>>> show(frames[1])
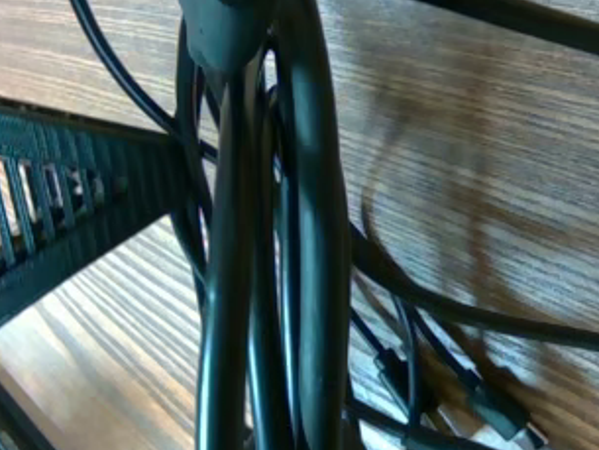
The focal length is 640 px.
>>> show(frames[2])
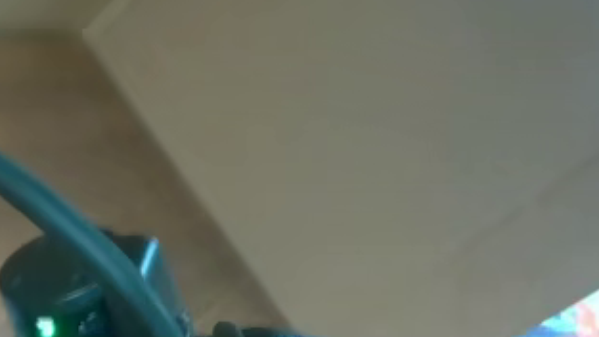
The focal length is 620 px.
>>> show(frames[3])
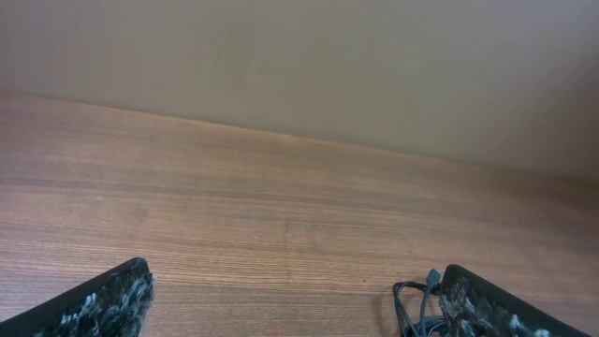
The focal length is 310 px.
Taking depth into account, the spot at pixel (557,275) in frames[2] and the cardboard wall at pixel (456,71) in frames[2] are 293 mm apart.
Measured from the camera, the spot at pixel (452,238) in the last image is 443 mm away.
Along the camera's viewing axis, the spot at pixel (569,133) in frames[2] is 839 mm out.
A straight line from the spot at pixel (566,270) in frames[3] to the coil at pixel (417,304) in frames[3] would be 290 mm long.
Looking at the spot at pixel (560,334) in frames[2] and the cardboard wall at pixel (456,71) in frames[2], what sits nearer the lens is the cardboard wall at pixel (456,71) in frames[2].
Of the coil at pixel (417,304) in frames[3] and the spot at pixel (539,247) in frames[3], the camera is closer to the coil at pixel (417,304) in frames[3].
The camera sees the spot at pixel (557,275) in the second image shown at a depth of 867 mm.
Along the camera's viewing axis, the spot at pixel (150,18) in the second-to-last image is 991 mm out.
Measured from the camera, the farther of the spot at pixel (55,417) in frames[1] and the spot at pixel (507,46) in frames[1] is the spot at pixel (55,417) in frames[1].
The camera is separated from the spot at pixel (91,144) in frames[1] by 141 mm.
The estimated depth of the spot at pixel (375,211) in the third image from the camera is 456 mm.
